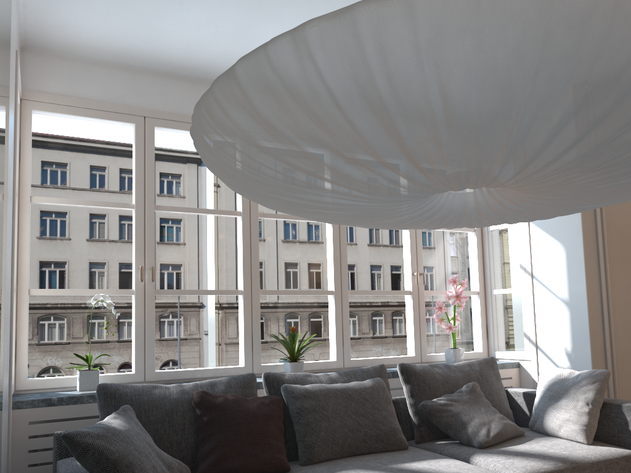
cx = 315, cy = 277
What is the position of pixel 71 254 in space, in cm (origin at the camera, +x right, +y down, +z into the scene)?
(-2486, -238, 5545)

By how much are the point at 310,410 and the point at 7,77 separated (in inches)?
79.9

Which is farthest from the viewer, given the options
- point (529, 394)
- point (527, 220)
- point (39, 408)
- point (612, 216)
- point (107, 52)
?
point (612, 216)

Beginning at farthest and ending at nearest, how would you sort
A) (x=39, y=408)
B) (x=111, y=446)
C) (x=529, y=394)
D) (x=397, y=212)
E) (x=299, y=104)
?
(x=529, y=394) → (x=39, y=408) → (x=111, y=446) → (x=397, y=212) → (x=299, y=104)

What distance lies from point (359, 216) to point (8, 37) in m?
1.61

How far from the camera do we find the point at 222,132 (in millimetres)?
1175

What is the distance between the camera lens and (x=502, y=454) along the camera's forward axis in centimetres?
287

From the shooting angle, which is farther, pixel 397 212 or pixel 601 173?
pixel 397 212

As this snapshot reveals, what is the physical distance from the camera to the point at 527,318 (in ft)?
13.7

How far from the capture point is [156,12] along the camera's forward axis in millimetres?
2841

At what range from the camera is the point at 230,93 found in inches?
41.6

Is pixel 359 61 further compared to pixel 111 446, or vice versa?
pixel 111 446

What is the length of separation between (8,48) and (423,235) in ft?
172

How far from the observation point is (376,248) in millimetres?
53439

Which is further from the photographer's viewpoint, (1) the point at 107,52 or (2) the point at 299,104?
(1) the point at 107,52

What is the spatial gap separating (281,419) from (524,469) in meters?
1.22

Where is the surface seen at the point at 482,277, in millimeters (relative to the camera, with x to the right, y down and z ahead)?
(1403, 0, 4570)

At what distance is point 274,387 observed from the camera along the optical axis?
119 inches

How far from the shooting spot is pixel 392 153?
107cm

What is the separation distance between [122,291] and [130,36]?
4.79 feet

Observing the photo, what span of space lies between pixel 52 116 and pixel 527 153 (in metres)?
40.5

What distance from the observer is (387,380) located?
336 cm

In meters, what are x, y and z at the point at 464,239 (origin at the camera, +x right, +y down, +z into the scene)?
(15.87, -4.07, 58.11)
